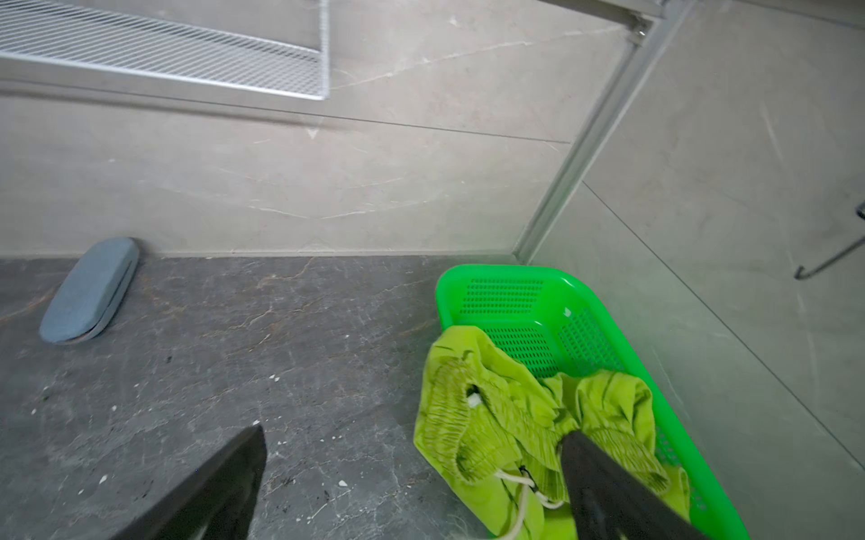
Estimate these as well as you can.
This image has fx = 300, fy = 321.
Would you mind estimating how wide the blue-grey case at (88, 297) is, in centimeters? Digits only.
7.5
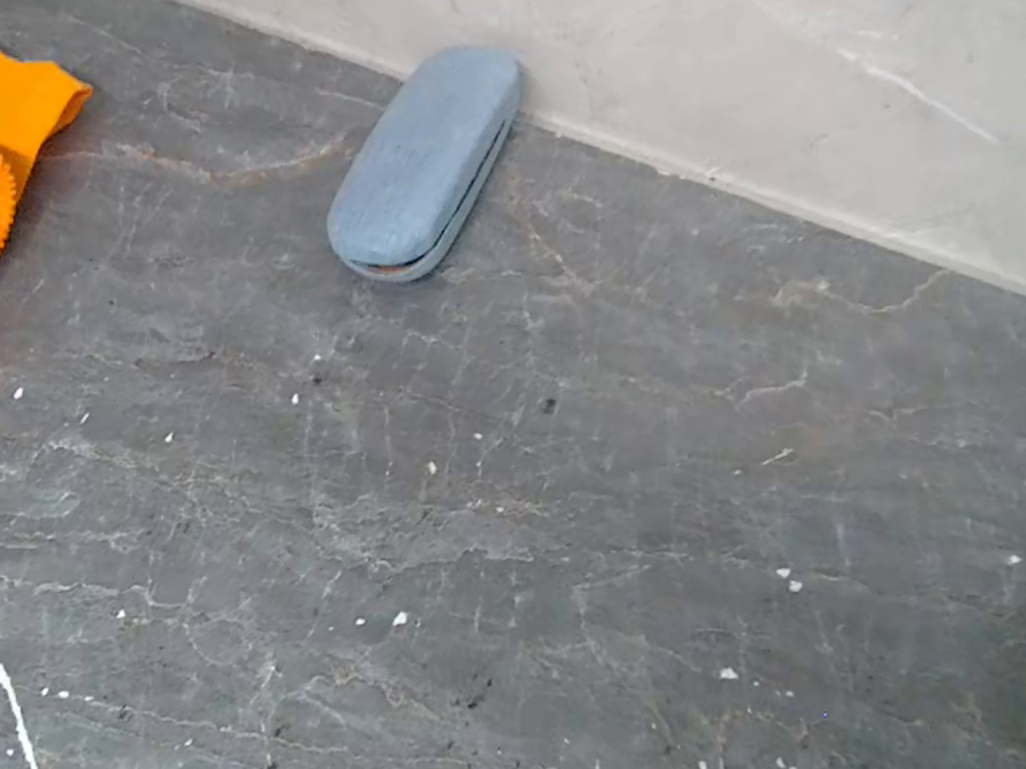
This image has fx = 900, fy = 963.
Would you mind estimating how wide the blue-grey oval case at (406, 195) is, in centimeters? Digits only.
6.4
